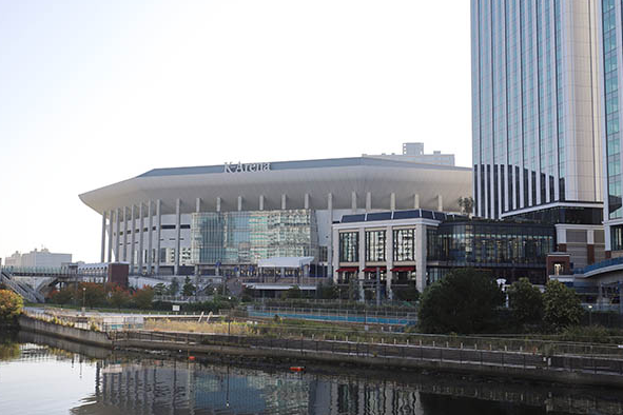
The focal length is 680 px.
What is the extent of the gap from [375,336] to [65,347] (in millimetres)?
37536

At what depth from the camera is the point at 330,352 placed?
59.7 m

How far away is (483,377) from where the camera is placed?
50.7 metres

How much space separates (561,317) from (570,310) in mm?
1081

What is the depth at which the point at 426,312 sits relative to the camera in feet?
204

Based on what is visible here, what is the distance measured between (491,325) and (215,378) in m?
24.9

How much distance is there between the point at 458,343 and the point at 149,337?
34.8 m

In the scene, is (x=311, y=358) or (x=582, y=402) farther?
(x=311, y=358)

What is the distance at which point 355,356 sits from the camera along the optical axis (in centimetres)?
5778

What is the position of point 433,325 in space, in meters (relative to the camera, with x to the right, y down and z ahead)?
(10.97, 10.64, 61.23)

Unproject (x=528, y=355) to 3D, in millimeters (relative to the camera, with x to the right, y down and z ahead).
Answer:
(15869, 10828, 49896)

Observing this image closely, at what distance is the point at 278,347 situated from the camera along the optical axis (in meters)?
62.9

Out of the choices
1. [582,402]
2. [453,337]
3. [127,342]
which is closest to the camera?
[582,402]

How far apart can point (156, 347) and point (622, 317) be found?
4544cm

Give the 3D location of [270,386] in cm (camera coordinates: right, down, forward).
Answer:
(-307, 1335, 5095)

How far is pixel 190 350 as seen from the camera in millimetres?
68868

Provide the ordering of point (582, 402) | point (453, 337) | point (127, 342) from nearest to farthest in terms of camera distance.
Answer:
point (582, 402) < point (453, 337) < point (127, 342)

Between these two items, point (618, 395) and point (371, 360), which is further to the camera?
point (371, 360)

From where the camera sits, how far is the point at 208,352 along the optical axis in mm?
66935

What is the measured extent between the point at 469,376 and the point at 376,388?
24.3ft

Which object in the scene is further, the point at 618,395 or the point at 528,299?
the point at 528,299

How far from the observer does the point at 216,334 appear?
224 feet

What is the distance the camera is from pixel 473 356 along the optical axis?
52358mm
